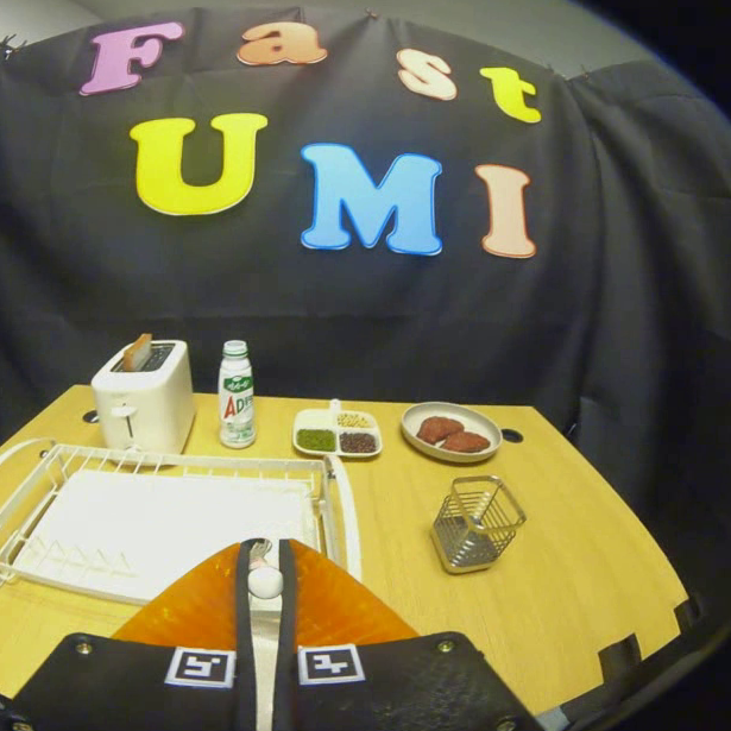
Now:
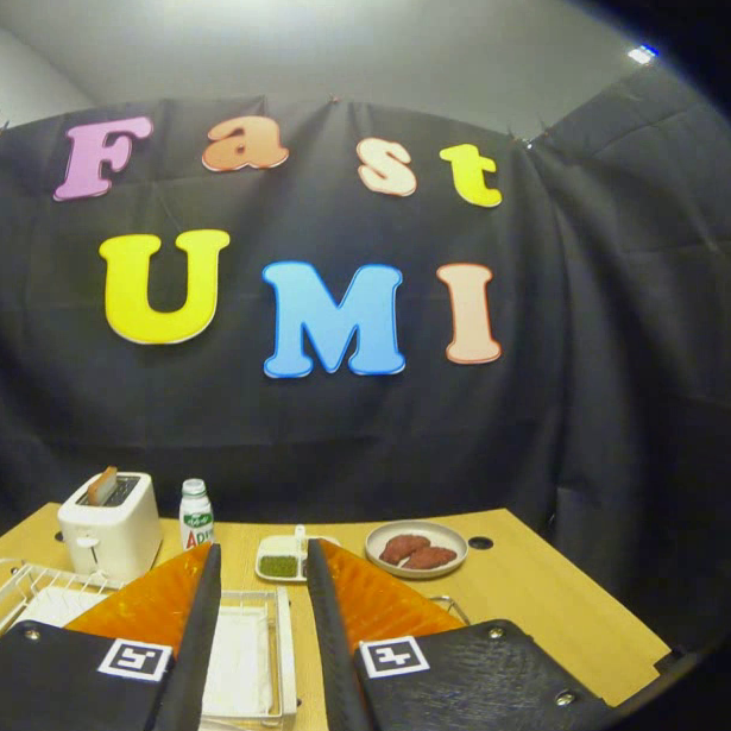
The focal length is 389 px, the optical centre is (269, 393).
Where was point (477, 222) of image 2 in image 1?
[516, 134]
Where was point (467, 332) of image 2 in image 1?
[504, 227]
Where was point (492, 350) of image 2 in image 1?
[527, 247]
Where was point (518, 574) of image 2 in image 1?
[549, 474]
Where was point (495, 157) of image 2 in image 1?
[535, 83]
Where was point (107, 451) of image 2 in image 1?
[138, 324]
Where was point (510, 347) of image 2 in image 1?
[545, 249]
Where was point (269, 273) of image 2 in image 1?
[308, 153]
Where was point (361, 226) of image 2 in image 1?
[401, 121]
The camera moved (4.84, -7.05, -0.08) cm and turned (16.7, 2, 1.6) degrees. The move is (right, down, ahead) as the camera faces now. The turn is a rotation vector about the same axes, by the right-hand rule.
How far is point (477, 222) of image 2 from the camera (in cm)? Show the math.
Same point in image 1: (516, 134)
Lens distortion: too large to triangulate
Depth ≈ 95.9 cm
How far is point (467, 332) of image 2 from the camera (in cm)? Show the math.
Same point in image 1: (504, 227)
Lens distortion: too large to triangulate
Depth ≈ 95.9 cm
